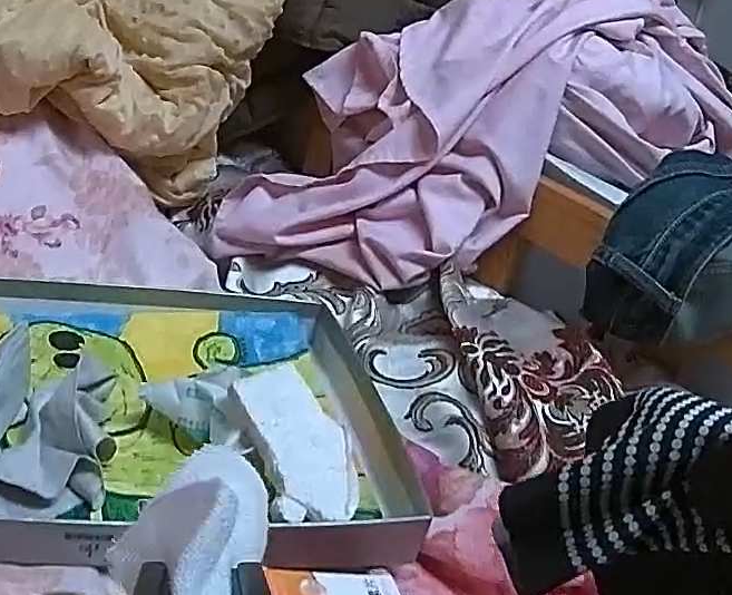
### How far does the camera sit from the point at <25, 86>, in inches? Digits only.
27.0

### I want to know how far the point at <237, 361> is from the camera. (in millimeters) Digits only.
600

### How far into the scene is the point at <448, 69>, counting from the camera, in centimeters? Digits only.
74.6

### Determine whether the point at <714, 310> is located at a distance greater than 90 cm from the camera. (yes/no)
No

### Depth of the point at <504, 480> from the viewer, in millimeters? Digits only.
526

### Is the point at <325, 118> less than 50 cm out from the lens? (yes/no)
No

